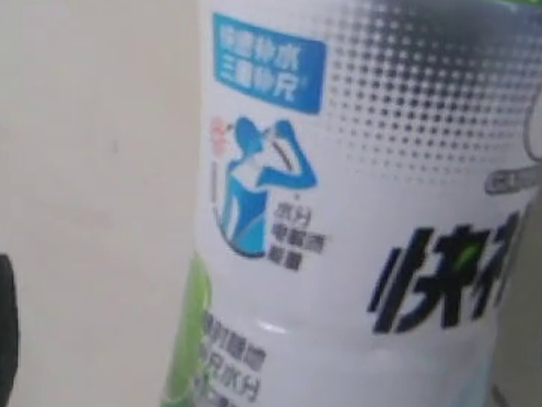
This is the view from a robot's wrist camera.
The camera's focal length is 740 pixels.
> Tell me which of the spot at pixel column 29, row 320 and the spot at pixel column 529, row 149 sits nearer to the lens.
the spot at pixel column 529, row 149
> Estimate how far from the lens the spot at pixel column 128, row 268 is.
approximately 19.6 cm
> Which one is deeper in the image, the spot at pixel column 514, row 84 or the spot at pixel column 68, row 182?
the spot at pixel column 68, row 182
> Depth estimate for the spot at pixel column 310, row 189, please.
approximately 10.9 cm
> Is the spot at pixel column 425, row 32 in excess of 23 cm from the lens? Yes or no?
no
